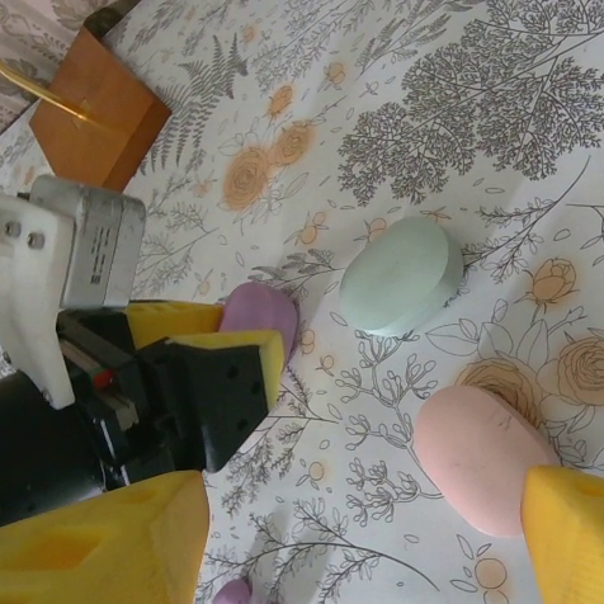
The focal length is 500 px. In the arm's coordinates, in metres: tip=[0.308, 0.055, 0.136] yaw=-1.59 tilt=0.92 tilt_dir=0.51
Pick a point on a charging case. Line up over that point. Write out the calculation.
Charging case: at (404, 275)
Where the gripper would land: (519, 478)
Offset right in the picture ≈ -0.040 m
Offset up in the picture ≈ 0.083 m
Picture right, in the arm's axes = (cos(yaw), sin(yaw)) = (cos(-1.59), sin(-1.59)) = (-0.019, -1.000)
Picture up, in the arm's axes = (-sin(yaw), cos(yaw)) = (1.000, -0.019)
Move = offset right × picture right + offset up × picture up = -0.040 × (-0.019, -1.000) + 0.083 × (1.000, -0.019) = (0.084, 0.038) m
New position = tip + move = (0.308, 0.055) + (0.084, 0.038) = (0.392, 0.093) m
Distance to move = √(0.084² + 0.038²) = 0.092 m
Lined up before moving (within 0.02 m)? 0.092 ≥ 0.02, so no
